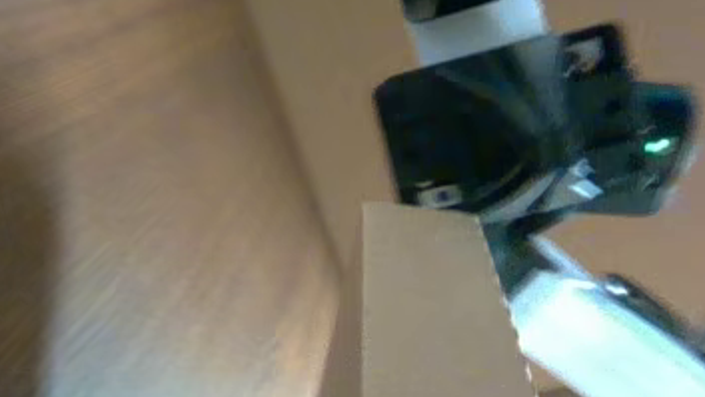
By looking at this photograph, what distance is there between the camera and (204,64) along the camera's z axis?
2.000 ft

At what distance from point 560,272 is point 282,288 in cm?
33.4

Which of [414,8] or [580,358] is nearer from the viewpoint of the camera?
[414,8]

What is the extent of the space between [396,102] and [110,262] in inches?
7.43

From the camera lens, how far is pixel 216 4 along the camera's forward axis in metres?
0.704

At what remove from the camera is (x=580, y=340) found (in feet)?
1.250

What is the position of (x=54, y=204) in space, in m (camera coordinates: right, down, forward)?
(-0.154, 0.003, 0.317)

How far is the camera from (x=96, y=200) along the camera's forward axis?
1.171 ft

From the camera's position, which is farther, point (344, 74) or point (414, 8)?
point (344, 74)

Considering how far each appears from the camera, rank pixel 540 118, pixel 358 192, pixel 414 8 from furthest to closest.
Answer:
pixel 358 192
pixel 414 8
pixel 540 118

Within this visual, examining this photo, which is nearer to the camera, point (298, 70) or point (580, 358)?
point (580, 358)

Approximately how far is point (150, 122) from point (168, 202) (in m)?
0.061

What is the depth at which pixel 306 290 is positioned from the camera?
0.729m

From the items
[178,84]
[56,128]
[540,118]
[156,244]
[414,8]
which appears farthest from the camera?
[178,84]

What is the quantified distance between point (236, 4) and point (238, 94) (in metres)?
0.161

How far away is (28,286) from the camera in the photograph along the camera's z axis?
280 millimetres

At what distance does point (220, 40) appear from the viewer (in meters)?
0.684

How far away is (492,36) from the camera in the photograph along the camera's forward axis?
27.2 cm

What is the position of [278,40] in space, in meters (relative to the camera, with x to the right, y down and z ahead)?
(-0.097, -0.204, 0.841)

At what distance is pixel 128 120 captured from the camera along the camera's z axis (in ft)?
1.392

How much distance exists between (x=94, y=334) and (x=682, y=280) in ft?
2.790

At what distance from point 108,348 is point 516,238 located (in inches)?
8.79

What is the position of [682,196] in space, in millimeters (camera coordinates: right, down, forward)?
(414, -1, 904)
